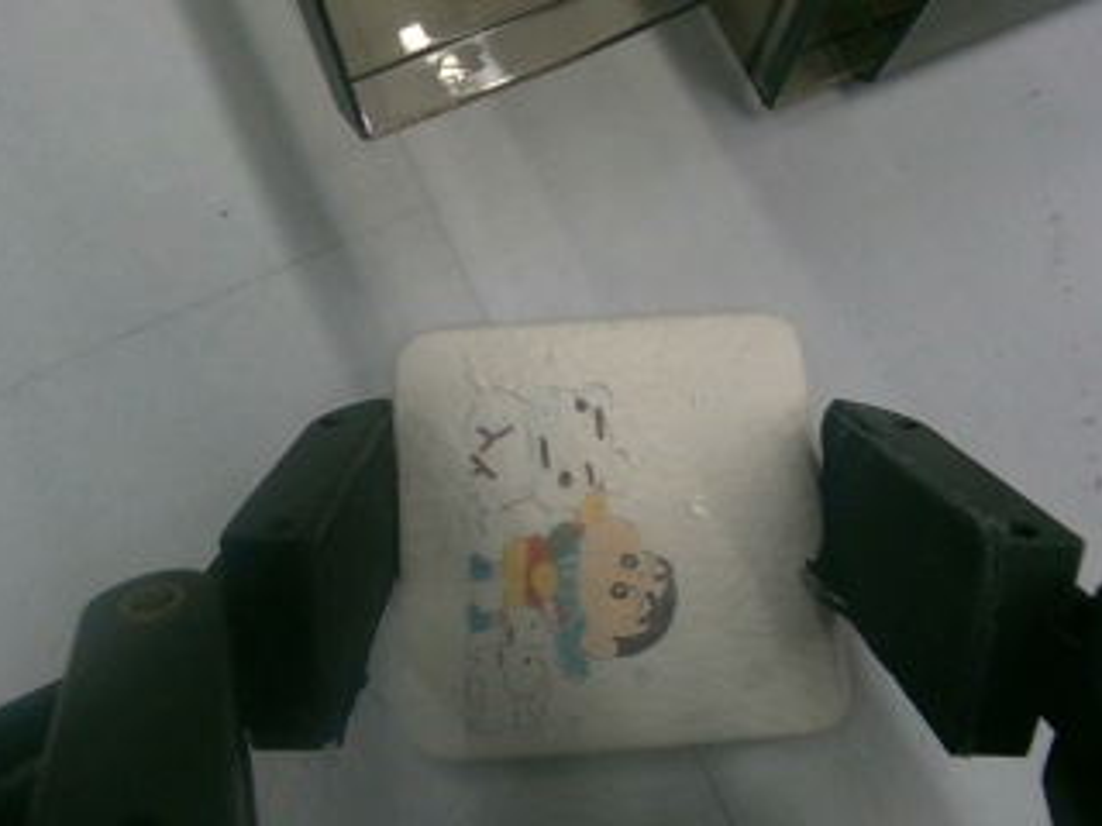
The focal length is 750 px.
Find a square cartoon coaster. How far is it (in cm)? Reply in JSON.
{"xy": [607, 624], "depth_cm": 8.5}
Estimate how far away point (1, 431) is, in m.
0.111
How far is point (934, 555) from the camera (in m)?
0.070
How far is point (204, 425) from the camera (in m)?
0.111
